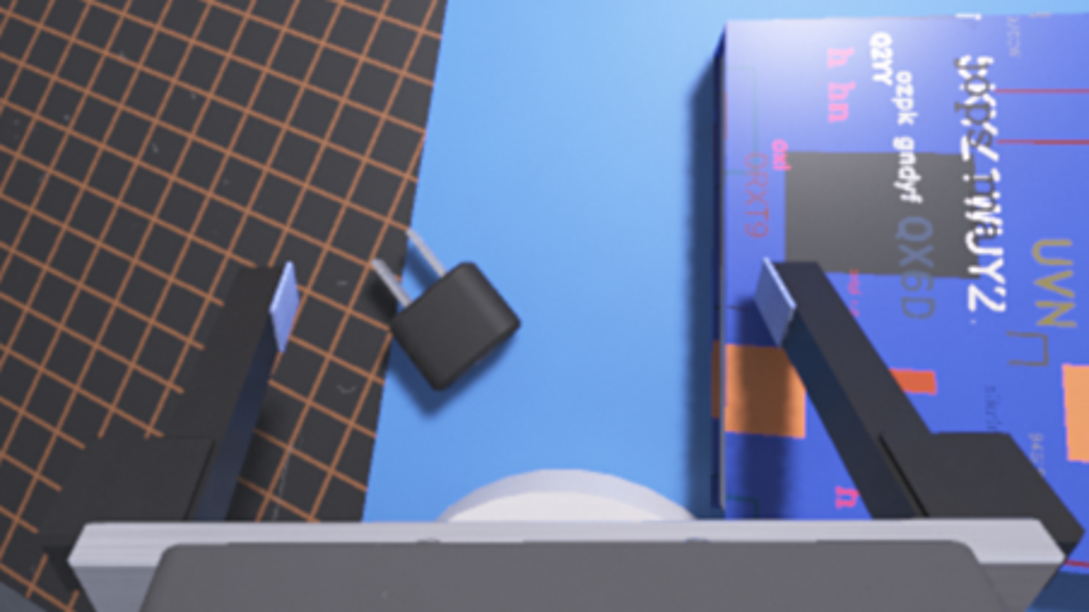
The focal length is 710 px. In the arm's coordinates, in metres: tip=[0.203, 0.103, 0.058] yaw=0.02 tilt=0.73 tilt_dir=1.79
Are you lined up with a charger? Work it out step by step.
Charger: pixel (449, 319)
Where the gripper would land, going straight down: (542, 286)
Error right in the picture ≈ -0.022 m
Error up in the picture ≈ -0.009 m
Picture right, in the arm's axes = (cos(yaw), sin(yaw)) = (cos(0.02), sin(0.02)) = (1.000, 0.020)
Picture up, in the arm's axes = (-sin(yaw), cos(yaw)) = (-0.020, 1.000)
Move = error right · picture right + error up · picture up = -0.022 · (1.000, 0.020) + (-0.009) · (-0.020, 1.000) = (-0.022, -0.009) m
Goal = tip + move = (0.203, 0.103) + (-0.022, -0.009) = (0.181, 0.094) m
Length of the move = √((-0.022)² + (-0.009)²) = 0.024 m
Lined up (within 0.02 m)? 0.024 ≥ 0.02, so no
